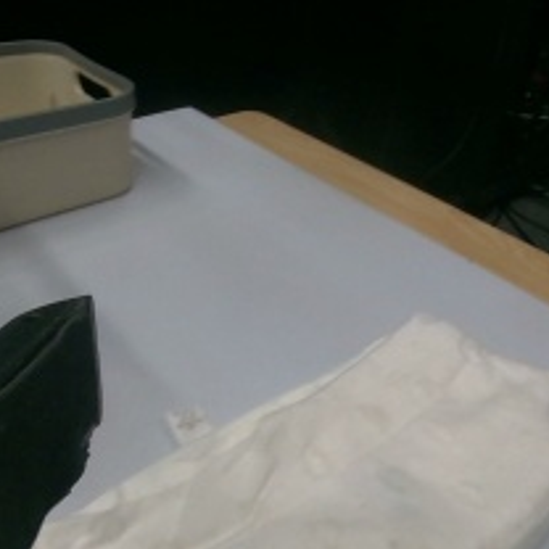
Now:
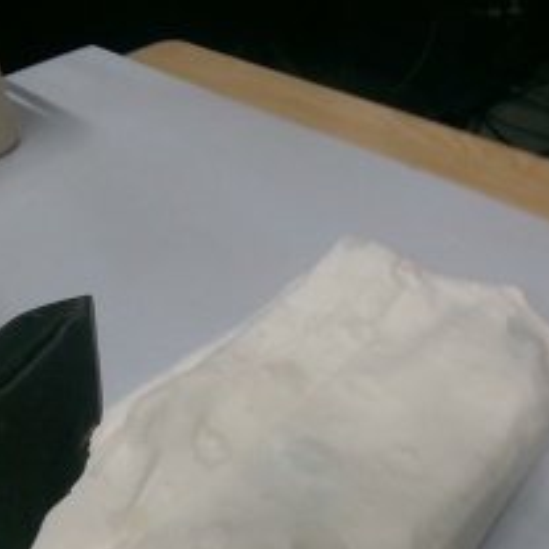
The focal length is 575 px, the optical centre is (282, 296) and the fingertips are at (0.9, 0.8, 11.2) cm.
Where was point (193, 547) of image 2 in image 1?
[309, 535]
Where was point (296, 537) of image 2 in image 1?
[391, 536]
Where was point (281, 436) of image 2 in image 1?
[372, 463]
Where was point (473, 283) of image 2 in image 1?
[523, 366]
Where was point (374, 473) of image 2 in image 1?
[447, 499]
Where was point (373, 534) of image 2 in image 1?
[449, 542]
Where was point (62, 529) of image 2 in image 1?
[201, 509]
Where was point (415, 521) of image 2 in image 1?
[480, 537]
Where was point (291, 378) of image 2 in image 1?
[378, 419]
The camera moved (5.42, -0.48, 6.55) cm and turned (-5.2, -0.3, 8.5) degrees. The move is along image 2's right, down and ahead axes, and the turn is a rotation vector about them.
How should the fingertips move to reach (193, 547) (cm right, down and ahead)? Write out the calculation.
Same point in image 1: (309, 535)
Lens distortion: small
With the camera's turn undone = (309, 535) rotated by (5.2, 0.3, -8.5) degrees = (341, 470)
Disparity in x = 341 - 193 = 148 px
Pixels from centre = 341 - 282 = 59 px
Depth = (focal length * move right - pixels from centre * move ahead) / disparity = (575 * 5.42 - 59 * 6.55) / 148 = (3116.5 - 386.45) / 148 = 2730.05 / 148 = 18.4 cm
Right of the camera = (x - centre x) * depth / focal length = (193 - 282) * 18.4 / 575 = -2.8 cm
Down from the camera = (y - centre y) * depth / focal length = (547 - 296) * 18.4 / 575 = 8.0 cm
Offset = (right, down, depth) - fingertips = (-2.8, 8.0, 18.4) - (0.9, 0.8, 11.2) = (-3.7, 7.2, 7.2) cm
Would closing now pinch that exact spot? no
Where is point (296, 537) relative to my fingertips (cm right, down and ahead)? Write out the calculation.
Same point in image 1: (391, 536)
Lens distortion: small
With the camera's turn undone = (391, 536) rotated by (5.2, 0.3, -8.5) degrees = (420, 459)
Disparity in x = 420 - 296 = 124 px
Pixels from centre = 420 - 282 = 138 px
Depth = (focal length * move right - pixels from centre * move ahead) / disparity = (575 * 5.42 - 138 * 6.55) / 124 = (3116.5 - 903.9) / 124 = 2212.6 / 124 = 17.8 cm
Right of the camera = (x - centre x) * depth / focal length = (296 - 282) * 17.8 / 575 = 0.4 cm
Down from the camera = (y - centre y) * depth / focal length = (537 - 296) * 17.8 / 575 = 7.5 cm
Offset = (right, down, depth) - fingertips = (0.4, 7.5, 17.8) - (0.9, 0.8, 11.2) = (-0.5, 6.7, 6.6) cm
Would closing now pinch that exact spot? no
